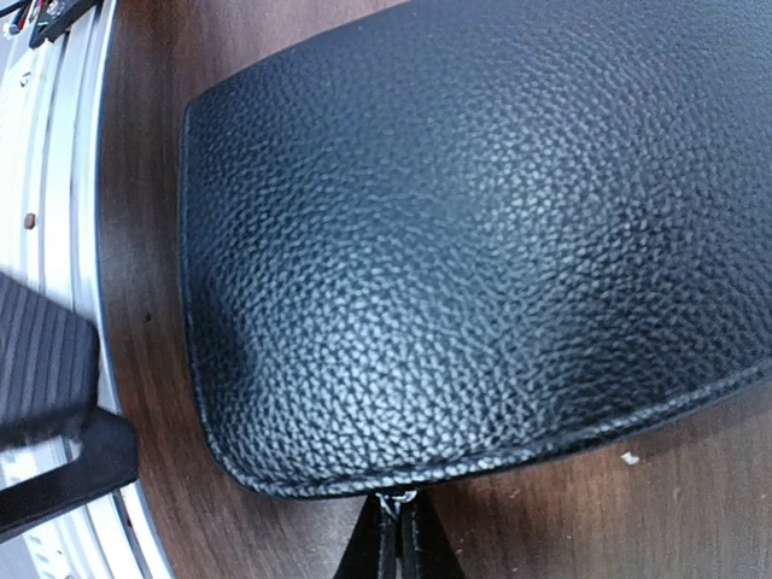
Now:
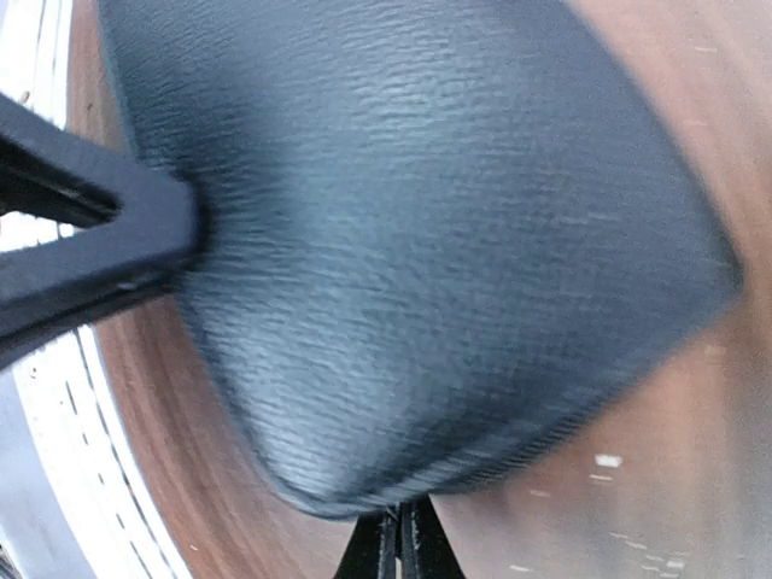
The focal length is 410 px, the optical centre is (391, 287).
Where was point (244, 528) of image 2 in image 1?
out of view
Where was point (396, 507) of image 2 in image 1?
on the gripper
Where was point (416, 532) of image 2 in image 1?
on the gripper
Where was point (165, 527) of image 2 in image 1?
out of view
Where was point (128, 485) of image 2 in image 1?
out of view
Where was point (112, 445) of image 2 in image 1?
out of view
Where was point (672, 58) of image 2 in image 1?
out of view
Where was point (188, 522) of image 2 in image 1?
out of view
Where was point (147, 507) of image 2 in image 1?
out of view
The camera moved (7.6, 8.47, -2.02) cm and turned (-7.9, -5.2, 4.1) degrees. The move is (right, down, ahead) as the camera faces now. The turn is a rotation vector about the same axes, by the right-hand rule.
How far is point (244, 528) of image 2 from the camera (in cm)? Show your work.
In image 1: out of view, so can't triangulate
Estimated depth ≈ 13.1 cm
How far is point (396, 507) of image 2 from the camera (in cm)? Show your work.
In image 1: it moves with the camera, so can't triangulate
Estimated depth ≈ 8.2 cm
